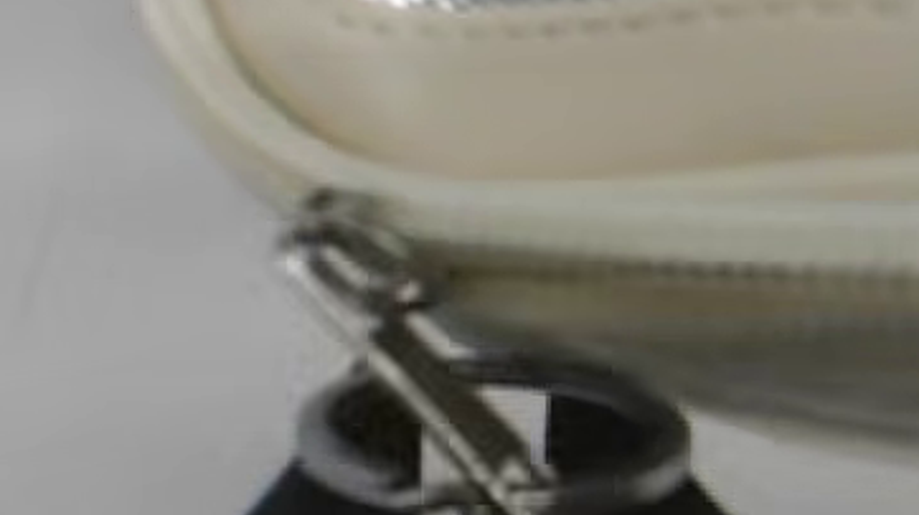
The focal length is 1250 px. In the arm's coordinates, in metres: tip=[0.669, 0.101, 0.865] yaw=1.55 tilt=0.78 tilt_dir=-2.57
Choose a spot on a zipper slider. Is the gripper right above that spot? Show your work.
Zipper slider: pixel (354, 262)
Where the gripper would land: (772, 455)
Gap right in the image ≈ 0.009 m (measured in the arm's xy plane; from this camera angle, the point appears left of the landing spot)
Gap up in the image ≈ 0.015 m
Image right, in the arm's axes = (cos(yaw), sin(yaw)) = (cos(1.55), sin(1.55)) = (0.021, 1.000)
Image up, in the arm's axes = (-sin(yaw), cos(yaw)) = (-1.000, 0.021)
Move = gap right × image right + gap up × image up = 0.009 × (0.021, 1.000) + 0.015 × (-1.000, 0.021) = (-0.015, 0.009) m
Goal = tip + move = (0.669, 0.101) + (-0.015, 0.009) = (0.654, 0.110) m
Length of the move = √((-0.015)² + 0.009²) = 0.017 m
Lined up (within 0.02 m)? 0.017 < 0.02, so yes
